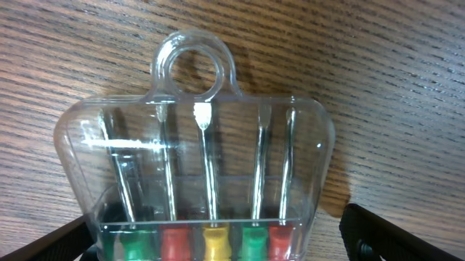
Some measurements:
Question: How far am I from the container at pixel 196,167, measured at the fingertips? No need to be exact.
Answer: Around 3 cm

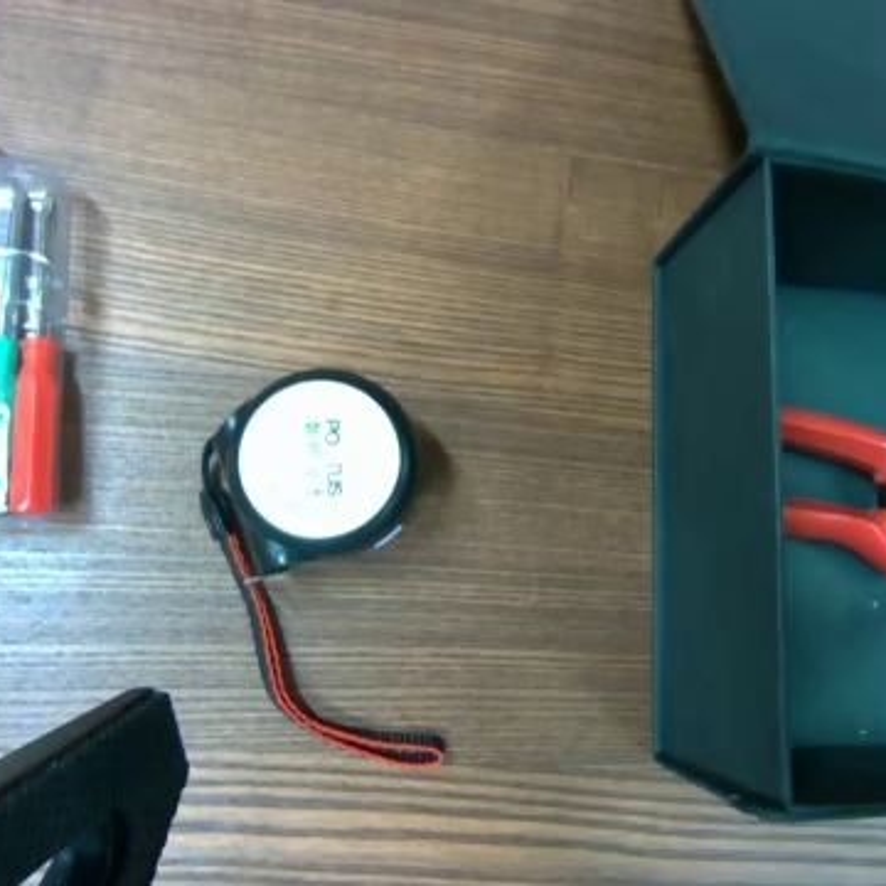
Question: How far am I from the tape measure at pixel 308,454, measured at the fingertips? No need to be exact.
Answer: Around 15 cm

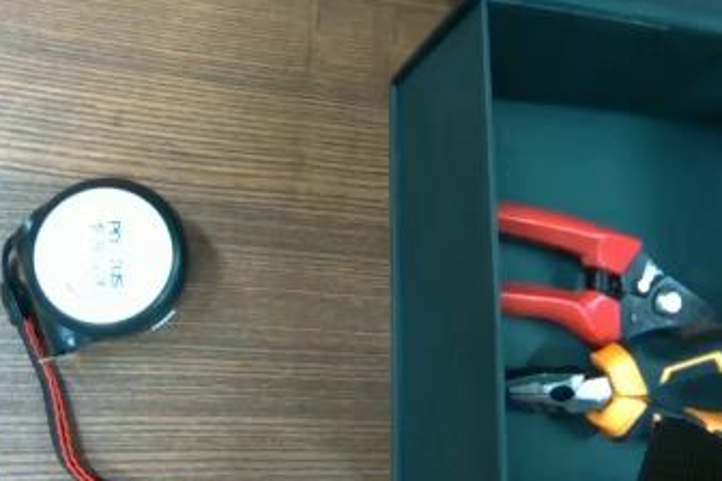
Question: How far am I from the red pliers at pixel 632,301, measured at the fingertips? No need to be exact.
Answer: Around 24 cm

